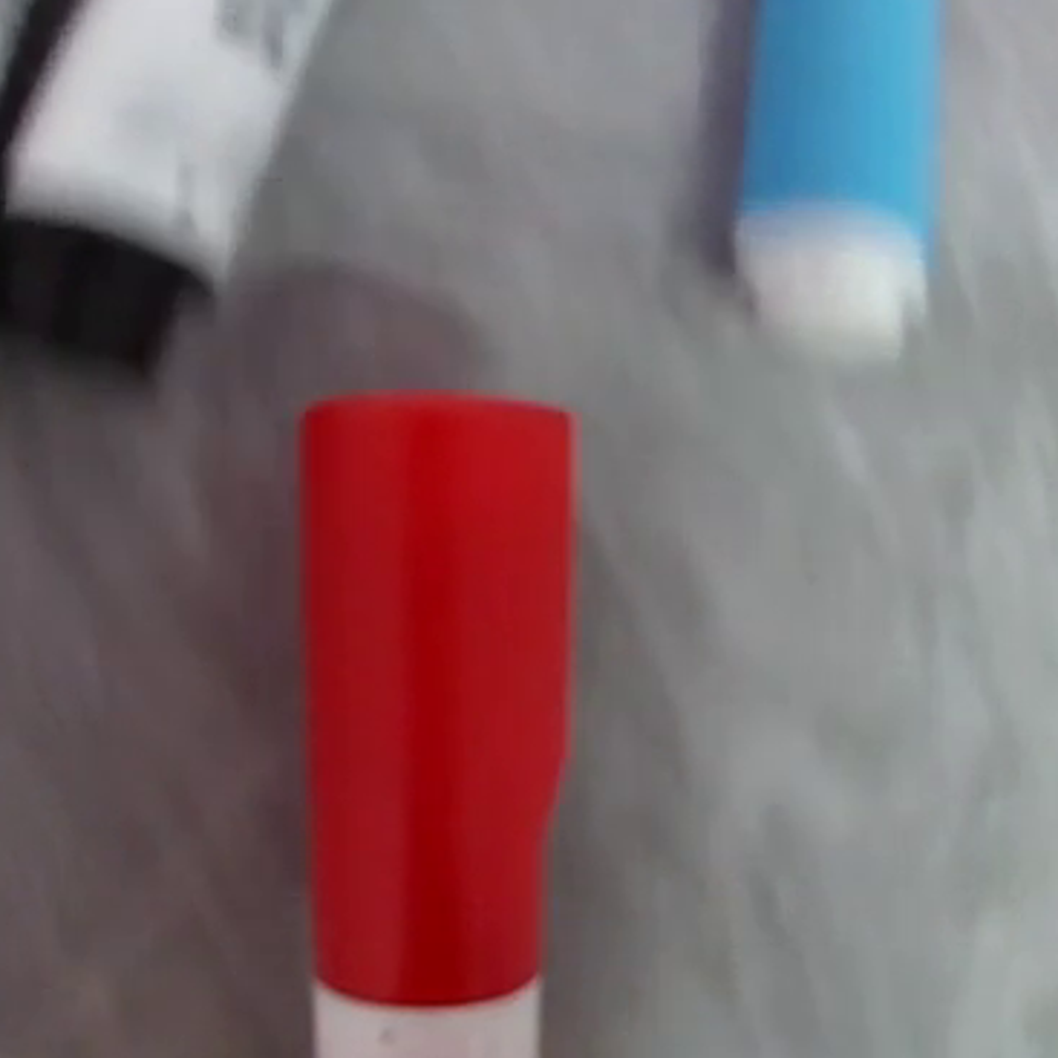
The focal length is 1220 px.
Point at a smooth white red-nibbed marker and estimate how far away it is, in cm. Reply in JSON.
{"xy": [439, 497], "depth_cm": 6.9}
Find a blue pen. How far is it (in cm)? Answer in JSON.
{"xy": [840, 183], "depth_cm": 7.9}
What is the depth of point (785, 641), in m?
0.09
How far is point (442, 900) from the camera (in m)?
0.07
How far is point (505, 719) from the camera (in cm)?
7.2
